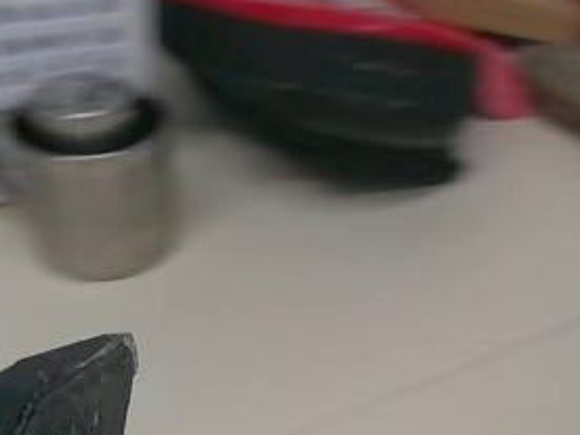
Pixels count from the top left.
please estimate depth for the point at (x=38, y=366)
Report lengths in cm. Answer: About 8 centimetres.
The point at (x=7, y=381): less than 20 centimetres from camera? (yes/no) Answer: Yes.
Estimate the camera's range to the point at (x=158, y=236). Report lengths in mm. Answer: About 407 millimetres.
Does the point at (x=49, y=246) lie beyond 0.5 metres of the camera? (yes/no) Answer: No.
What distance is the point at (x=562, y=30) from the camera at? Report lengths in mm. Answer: About 577 millimetres.
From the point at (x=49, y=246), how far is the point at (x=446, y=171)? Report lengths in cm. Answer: About 22 centimetres.
